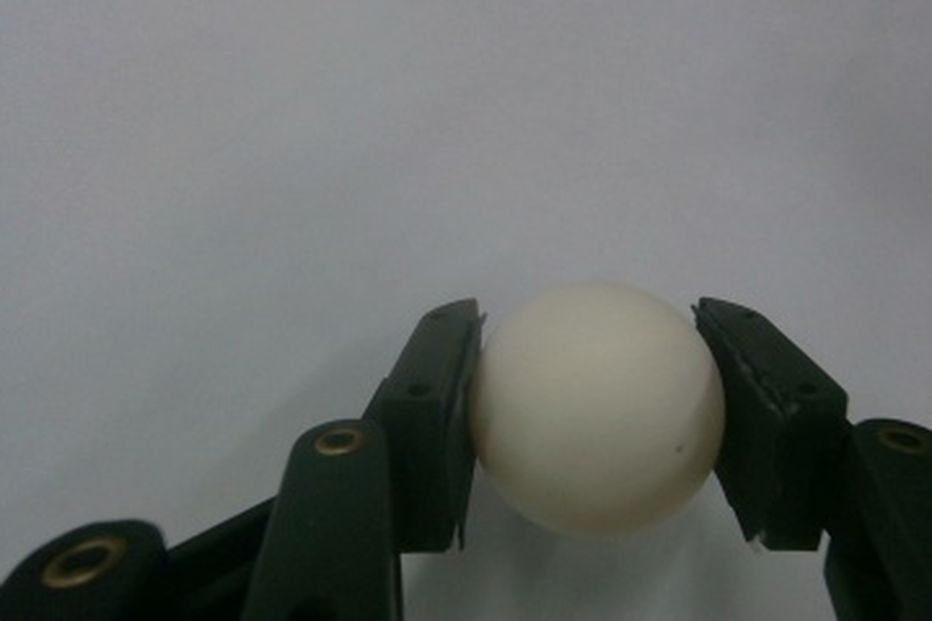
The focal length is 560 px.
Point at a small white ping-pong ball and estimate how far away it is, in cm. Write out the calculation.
Pixel: (596, 384)
Opposite edges: (472, 410), (723, 410)
Apparent size = 723 - 472 = 251 px
Physical size ≈ 3.2 cm
Distance from the camera = focal length * physical size / apparent size = 560 * 3.2 / 251 = 7.1 cm
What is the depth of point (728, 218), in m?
0.166
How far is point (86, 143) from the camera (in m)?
0.148
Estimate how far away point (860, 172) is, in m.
0.187
